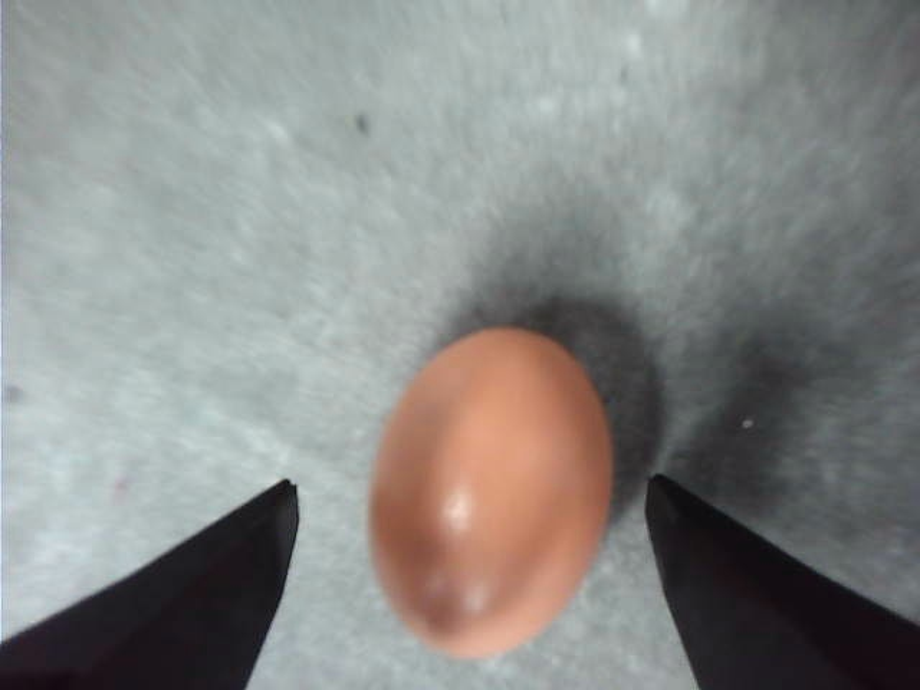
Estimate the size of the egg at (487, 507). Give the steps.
Physical size ≈ 5.6 cm
Edge pixels: (461, 655), (520, 330)
Size in the image = √((520 − 461)² + (655 − 330)²) = 330 px
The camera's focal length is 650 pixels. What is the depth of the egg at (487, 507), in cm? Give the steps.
Depth = focal length × physical size / size in the image = 650 × 5.6 / 330 = 11.0 cm
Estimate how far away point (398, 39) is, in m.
0.146
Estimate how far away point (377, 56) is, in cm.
14.8
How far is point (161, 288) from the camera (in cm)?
16.5
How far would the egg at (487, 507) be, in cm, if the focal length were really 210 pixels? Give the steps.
Depth = focal length × physical size / size in the image = 210 × 5.6 / 330 = 3.6 cm
